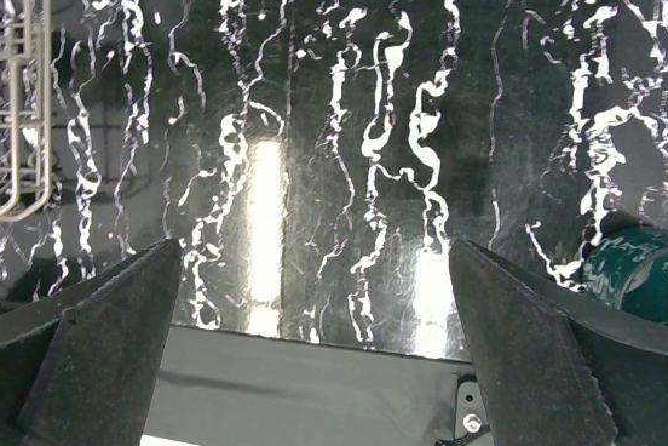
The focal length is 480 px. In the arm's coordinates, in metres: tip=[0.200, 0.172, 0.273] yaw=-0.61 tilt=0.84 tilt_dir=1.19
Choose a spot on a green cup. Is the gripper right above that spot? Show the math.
Green cup: at (654, 276)
Spot straight below the gripper: (396, 196)
Offset right in the image: about 0.196 m
Offset up in the image: about -0.061 m
Image right, in the arm's axes = (cos(yaw), sin(yaw)) = (cos(-0.61), sin(-0.61)) = (0.820, -0.573)
Image up, in the arm's axes = (-sin(yaw), cos(yaw)) = (0.573, 0.820)
Move = offset right * image right + offset up * image up = 0.196 * (0.820, -0.573) + (-0.061) * (0.573, 0.820) = (0.126, -0.162) m
Target = tip + move = (0.200, 0.172) + (0.126, -0.162) = (0.326, 0.010) m
Length of the move = sqrt(0.126^2 + (-0.162)^2) = 0.205 m
Lined up (within 0.02 m)? 0.205 >= 0.02, so no
